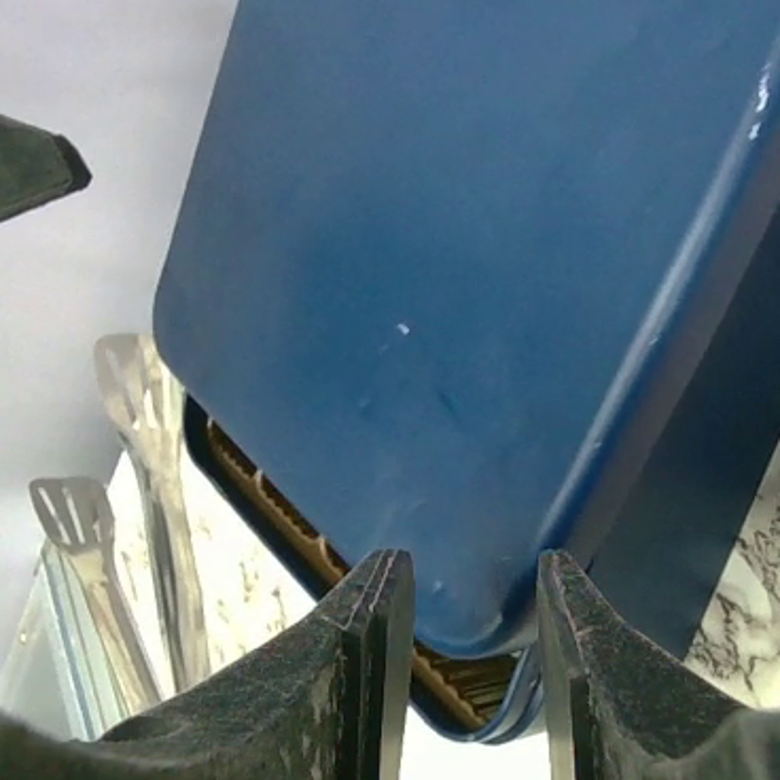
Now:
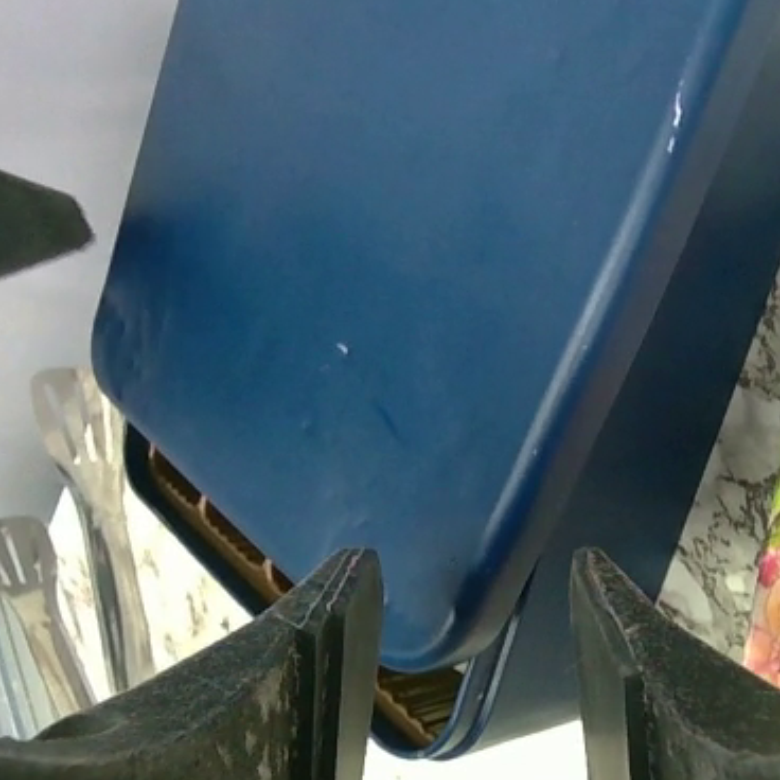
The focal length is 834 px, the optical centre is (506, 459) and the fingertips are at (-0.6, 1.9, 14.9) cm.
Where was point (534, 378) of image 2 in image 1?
[599, 368]
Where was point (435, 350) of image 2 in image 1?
[497, 335]
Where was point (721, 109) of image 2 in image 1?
out of view
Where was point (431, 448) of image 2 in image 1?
[490, 434]
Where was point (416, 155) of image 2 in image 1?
[483, 137]
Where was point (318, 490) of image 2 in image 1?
[375, 471]
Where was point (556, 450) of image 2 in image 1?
[620, 441]
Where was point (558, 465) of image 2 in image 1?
[621, 456]
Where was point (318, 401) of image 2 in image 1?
[378, 382]
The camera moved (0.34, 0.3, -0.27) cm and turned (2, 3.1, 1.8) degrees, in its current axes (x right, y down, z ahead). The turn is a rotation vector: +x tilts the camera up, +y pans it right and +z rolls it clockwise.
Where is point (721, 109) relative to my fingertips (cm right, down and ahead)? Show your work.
Match in image 1: out of view, so can't triangulate
Depth ≈ 13.5 cm
Right of the camera = (x − centre x) × depth / focal length = (721 − 506) × 13.5 / 834 = 3.5 cm
Down from the camera = (y − centre y) × depth / focal length = (109 − 459) × 13.5 / 834 = -5.7 cm
Offset = (right, down, depth) − fingertips = (3.5, -5.7, 13.5) − (-0.6, 1.9, 14.9) = (4.1, -7.6, -1.4) cm
Between the fingers? no
